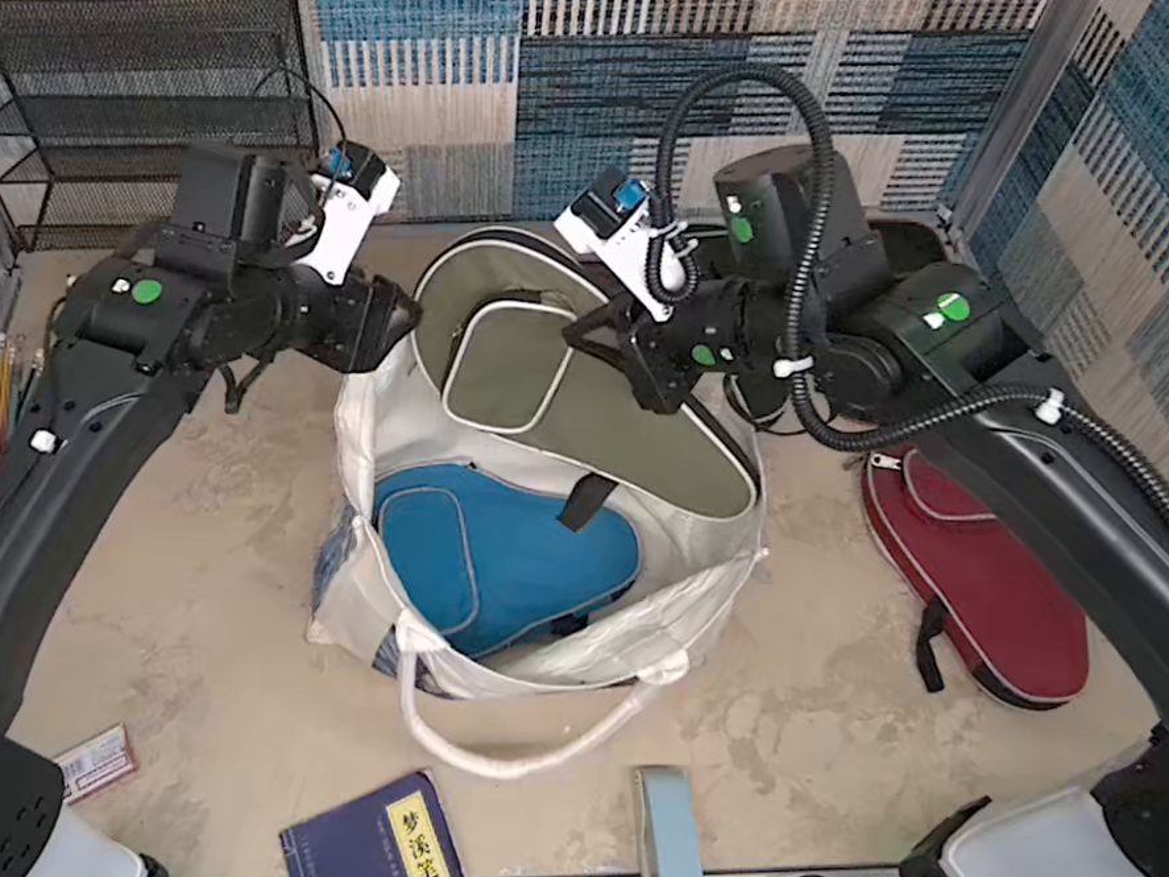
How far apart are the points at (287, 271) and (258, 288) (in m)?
0.039
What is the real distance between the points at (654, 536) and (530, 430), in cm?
24.7
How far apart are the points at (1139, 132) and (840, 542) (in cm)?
48.2
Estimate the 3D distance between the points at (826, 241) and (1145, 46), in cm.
67.7
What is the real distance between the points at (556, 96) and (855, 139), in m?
0.366
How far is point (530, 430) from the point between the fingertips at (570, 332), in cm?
10.4
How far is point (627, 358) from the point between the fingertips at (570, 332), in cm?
10.7
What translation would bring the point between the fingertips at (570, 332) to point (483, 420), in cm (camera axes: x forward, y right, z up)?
6.4, -5.9, -6.8
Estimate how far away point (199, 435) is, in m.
1.049
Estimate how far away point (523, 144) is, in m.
1.179
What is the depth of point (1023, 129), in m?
1.130
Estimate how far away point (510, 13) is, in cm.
104.9
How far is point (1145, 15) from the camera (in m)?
0.941
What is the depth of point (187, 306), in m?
0.521
